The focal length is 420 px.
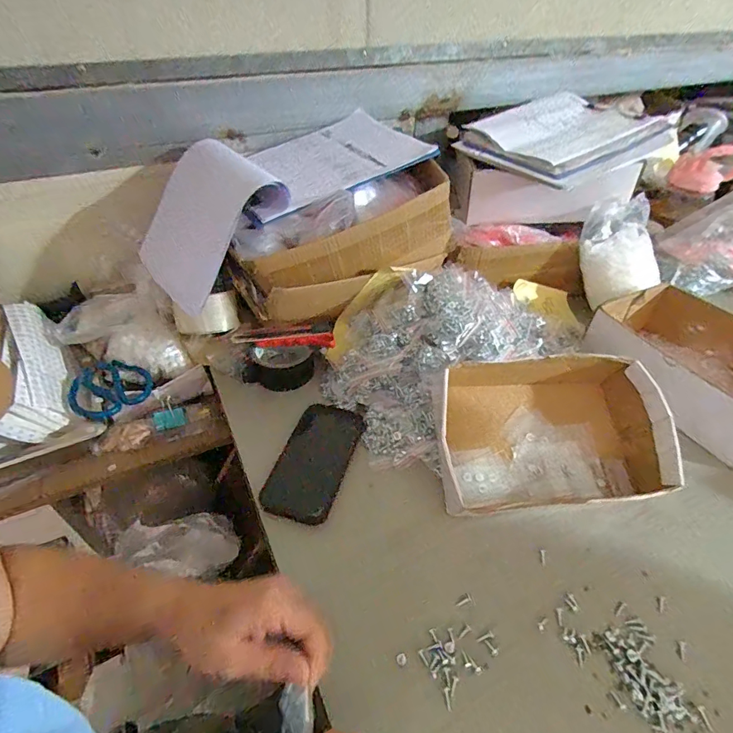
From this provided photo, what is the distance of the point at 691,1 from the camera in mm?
994

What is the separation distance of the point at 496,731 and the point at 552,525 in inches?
8.01

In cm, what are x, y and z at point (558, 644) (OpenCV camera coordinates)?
(17.2, 25.0, 38.1)

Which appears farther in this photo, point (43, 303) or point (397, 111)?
point (397, 111)

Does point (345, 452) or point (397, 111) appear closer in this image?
point (345, 452)

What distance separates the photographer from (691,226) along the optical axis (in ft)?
2.707

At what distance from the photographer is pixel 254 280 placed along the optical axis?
24.16 inches

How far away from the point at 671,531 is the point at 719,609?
7.8cm

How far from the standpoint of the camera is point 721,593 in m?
0.428

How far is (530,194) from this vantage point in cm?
76.8

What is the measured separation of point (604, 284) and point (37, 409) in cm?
88.1

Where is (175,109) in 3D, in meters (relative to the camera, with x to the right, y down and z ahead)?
(-0.314, -0.424, 0.698)

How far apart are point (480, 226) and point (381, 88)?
32.0 cm

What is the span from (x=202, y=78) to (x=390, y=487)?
0.687m

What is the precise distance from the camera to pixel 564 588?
420mm

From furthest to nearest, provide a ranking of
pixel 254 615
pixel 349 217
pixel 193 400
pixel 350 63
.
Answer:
pixel 350 63 > pixel 193 400 > pixel 349 217 > pixel 254 615

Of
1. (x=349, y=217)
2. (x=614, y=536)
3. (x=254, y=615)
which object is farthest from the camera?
(x=349, y=217)

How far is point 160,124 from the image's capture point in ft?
2.329

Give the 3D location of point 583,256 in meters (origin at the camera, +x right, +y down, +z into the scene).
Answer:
(0.387, -0.197, 0.757)

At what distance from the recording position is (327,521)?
18.57 inches

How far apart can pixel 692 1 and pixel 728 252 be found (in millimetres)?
674

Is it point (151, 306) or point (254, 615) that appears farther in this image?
point (151, 306)

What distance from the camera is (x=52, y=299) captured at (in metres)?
0.737
